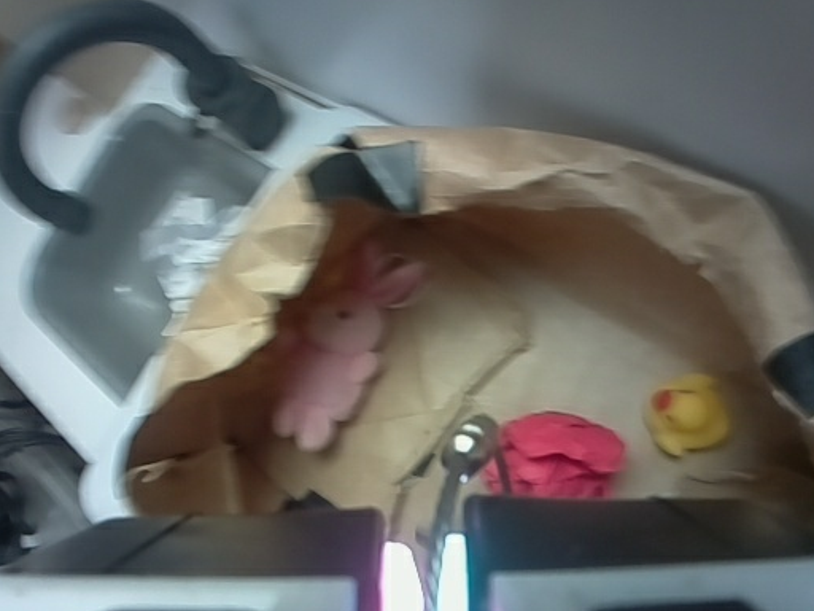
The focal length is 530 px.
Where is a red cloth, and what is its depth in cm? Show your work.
Location: (558, 454)
Endpoints: (503, 455), (624, 455)
Size in the image = 624 - 503 = 121 px
Physical size ≈ 4.9 cm
Distance from the camera = focal length × physical size / size in the image = 530 × 4.9 / 121 = 21.5 cm
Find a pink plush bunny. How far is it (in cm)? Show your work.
Location: (331, 355)
Endpoints: (287, 436), (384, 255)
Size in the image = √((384 - 287)² + (436 - 255)²) = 205 px
Physical size ≈ 10.1 cm
Distance from the camera = focal length × physical size / size in the image = 530 × 10.1 / 205 = 26.1 cm
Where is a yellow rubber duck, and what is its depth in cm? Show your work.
Location: (686, 414)
Endpoints: (649, 428), (722, 402)
Size in the image = √((722 - 649)² + (428 - 402)²) = 77 px
Physical size ≈ 3.0 cm
Distance from the camera = focal length × physical size / size in the image = 530 × 3.0 / 77 = 20.6 cm
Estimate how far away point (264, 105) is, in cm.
31.0
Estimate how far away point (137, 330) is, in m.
0.35
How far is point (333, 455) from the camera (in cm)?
26.4
